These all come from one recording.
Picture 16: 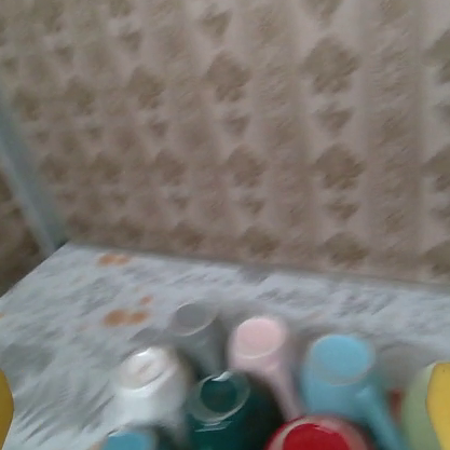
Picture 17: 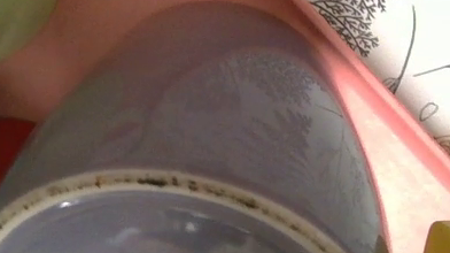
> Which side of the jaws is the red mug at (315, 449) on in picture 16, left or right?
right
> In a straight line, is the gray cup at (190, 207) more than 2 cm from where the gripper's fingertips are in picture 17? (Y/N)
Y.
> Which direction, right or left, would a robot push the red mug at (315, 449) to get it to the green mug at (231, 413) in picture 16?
left
